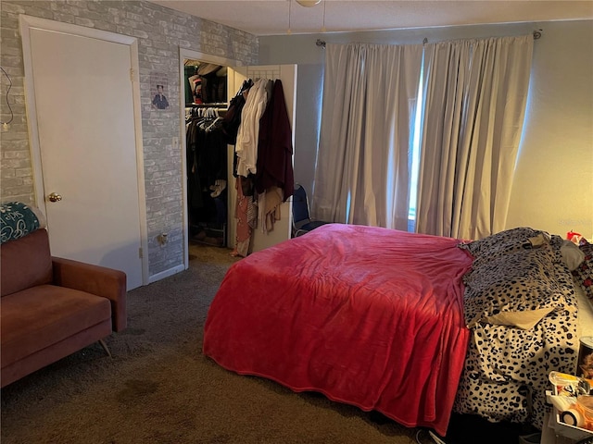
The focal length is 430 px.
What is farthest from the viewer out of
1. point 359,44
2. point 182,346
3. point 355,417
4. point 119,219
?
point 359,44

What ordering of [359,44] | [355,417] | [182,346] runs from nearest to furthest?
1. [355,417]
2. [182,346]
3. [359,44]

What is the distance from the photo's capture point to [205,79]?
492 centimetres

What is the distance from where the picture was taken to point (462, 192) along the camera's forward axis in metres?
3.91

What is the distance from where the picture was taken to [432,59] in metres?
3.92

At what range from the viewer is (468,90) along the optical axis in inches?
150

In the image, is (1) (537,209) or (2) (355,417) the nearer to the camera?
(2) (355,417)

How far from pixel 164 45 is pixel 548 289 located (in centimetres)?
336

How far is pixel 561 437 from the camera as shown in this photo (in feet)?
5.03

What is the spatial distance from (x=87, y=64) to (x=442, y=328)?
294 cm

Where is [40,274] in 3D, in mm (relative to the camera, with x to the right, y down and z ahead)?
(-1589, 325, 2645)

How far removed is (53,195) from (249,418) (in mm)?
2044

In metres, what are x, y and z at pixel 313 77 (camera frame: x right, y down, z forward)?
(0.18, -1.54, 4.52)

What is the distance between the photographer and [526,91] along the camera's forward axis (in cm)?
359

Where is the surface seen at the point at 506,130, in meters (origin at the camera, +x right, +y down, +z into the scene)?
(1.82, -0.79, 3.70)

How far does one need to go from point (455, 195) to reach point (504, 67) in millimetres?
1158

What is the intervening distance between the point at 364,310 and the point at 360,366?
29cm

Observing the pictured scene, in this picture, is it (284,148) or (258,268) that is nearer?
(258,268)

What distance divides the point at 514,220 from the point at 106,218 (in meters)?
3.54

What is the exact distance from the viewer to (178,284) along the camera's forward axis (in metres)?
3.85

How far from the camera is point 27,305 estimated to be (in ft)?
7.62

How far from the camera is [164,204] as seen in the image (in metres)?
3.88

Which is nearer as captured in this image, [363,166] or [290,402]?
[290,402]
